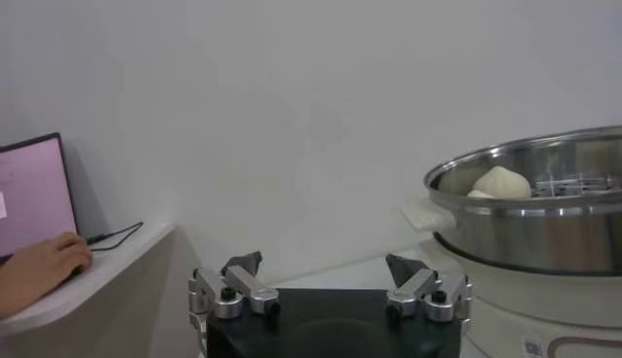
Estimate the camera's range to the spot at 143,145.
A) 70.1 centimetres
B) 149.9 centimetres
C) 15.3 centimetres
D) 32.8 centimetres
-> A
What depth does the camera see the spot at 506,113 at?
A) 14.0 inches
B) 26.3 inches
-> B
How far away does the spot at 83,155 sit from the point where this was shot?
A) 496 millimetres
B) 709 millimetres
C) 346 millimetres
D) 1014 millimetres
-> B
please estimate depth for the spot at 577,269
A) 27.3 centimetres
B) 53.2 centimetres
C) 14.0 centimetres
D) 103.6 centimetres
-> A
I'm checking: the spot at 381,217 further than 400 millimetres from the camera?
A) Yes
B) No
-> A
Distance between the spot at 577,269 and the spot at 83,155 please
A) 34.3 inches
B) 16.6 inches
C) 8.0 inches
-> A
